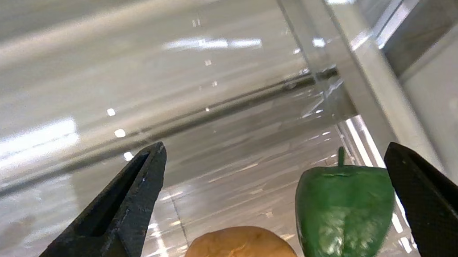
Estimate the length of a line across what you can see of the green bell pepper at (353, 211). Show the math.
Actual size ≈ 7.0 cm
Endpoints: (295, 199), (391, 219)
Apparent size = sqrt((391 - 295)^2 + (219 - 199)^2) = 98 px
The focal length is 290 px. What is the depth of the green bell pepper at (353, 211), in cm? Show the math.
Distance from the camera = focal length * actual size / apparent size = 290 * 7.0 / 98 = 20.7 cm
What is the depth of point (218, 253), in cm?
20.3
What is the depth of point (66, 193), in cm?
32.0
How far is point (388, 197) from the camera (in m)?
0.205
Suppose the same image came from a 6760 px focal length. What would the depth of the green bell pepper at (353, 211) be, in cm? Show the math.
Distance from the camera = focal length * actual size / apparent size = 6760 * 7.0 / 98 = 482.9 cm
